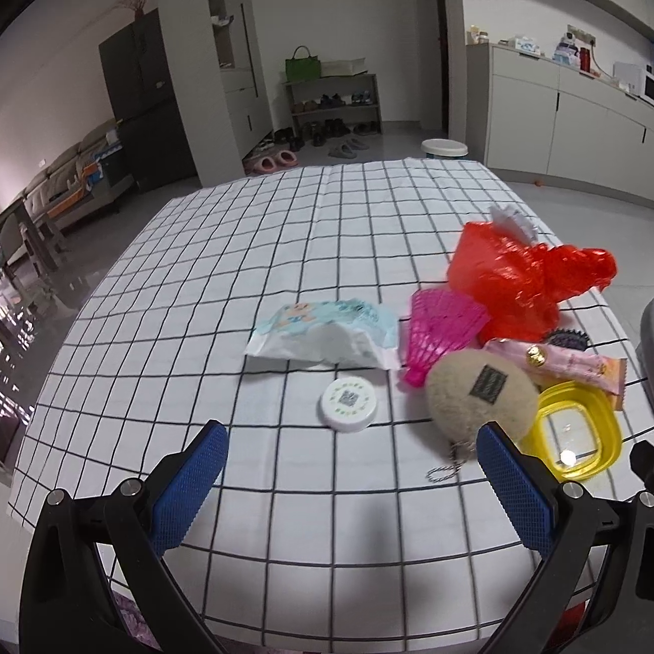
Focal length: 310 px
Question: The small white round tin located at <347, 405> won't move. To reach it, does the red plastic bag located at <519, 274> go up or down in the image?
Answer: down

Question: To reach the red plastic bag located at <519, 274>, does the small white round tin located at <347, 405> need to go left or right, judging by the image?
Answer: right

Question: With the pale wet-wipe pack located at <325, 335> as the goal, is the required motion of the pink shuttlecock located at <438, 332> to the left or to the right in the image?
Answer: left

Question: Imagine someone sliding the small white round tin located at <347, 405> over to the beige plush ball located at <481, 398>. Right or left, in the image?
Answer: right

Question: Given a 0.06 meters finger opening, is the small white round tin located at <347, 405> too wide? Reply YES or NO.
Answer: NO

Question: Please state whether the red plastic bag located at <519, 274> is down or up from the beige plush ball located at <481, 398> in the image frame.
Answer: up

